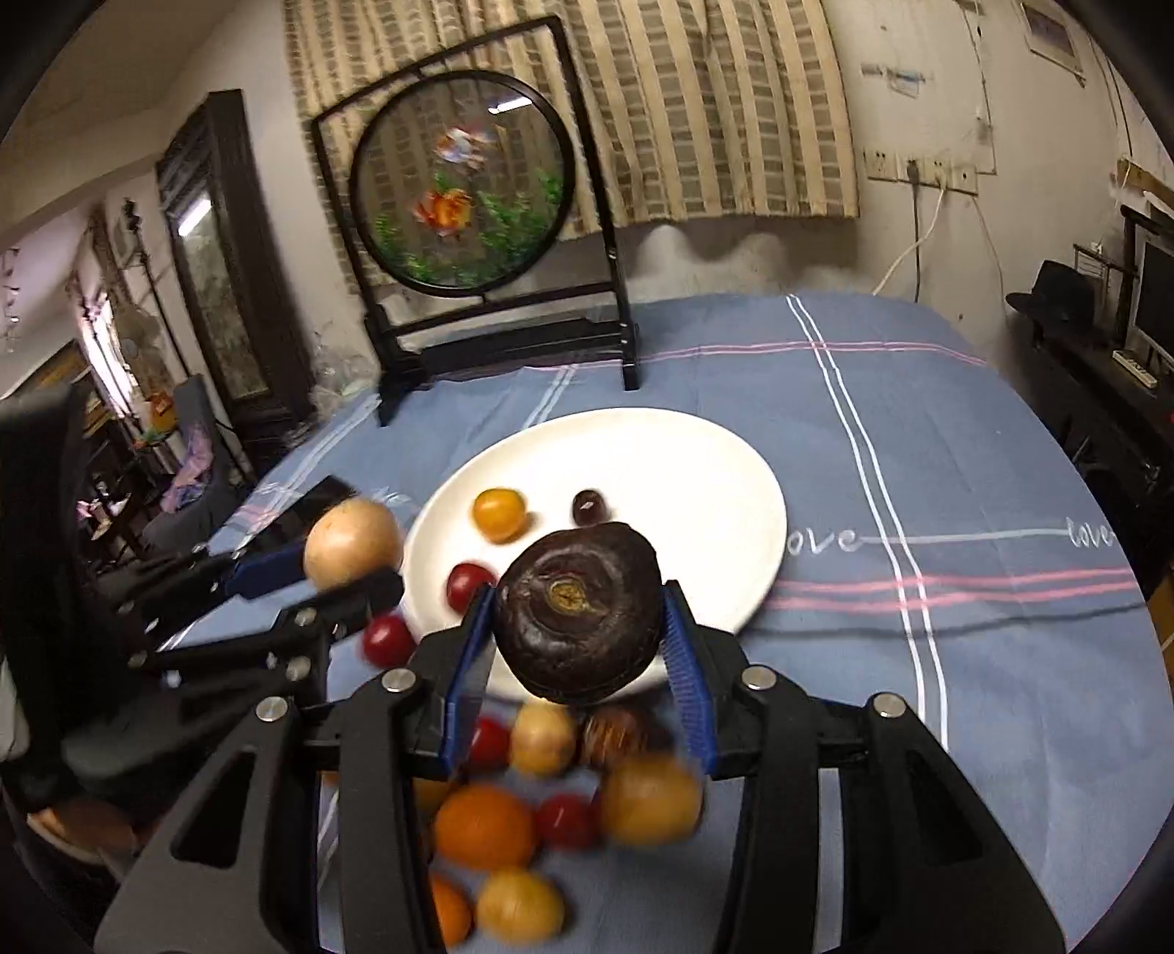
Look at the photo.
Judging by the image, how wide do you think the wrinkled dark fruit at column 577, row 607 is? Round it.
Roughly 4 cm.

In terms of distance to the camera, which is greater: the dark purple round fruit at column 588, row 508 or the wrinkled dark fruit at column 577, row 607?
The dark purple round fruit.

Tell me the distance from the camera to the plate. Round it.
Roughly 33 cm.

